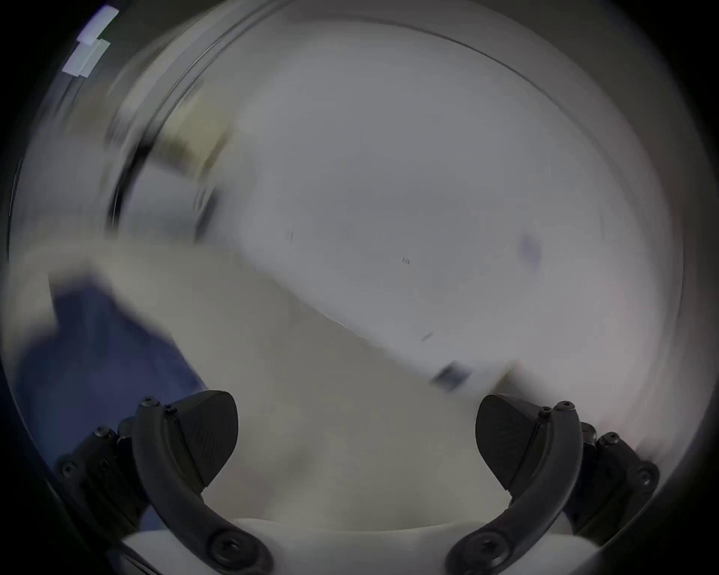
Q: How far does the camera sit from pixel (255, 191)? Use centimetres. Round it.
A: The distance between the lens and pixel (255, 191) is 112 centimetres.
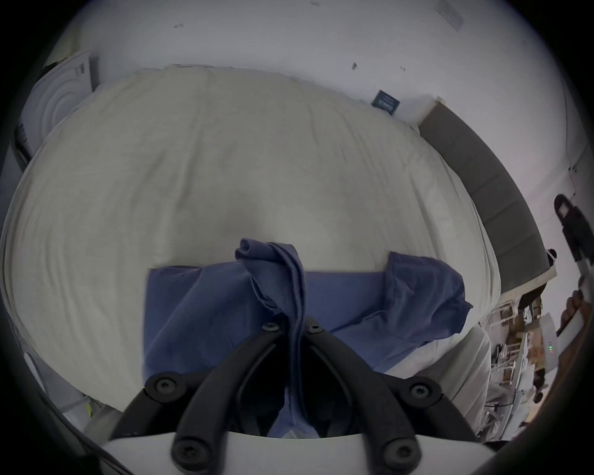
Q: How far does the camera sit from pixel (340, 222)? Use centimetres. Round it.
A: The distance between the lens and pixel (340, 222) is 26 centimetres.
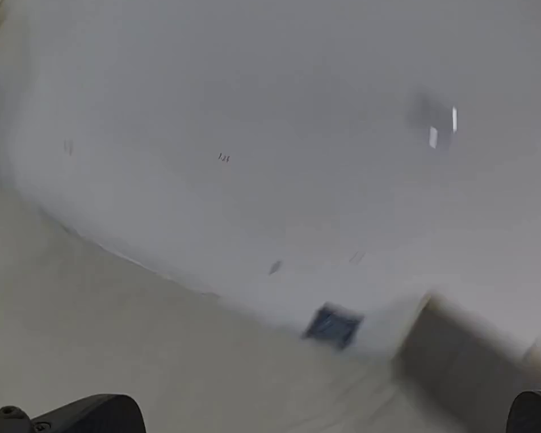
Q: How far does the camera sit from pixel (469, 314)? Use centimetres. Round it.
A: The distance between the lens and pixel (469, 314) is 120 centimetres.
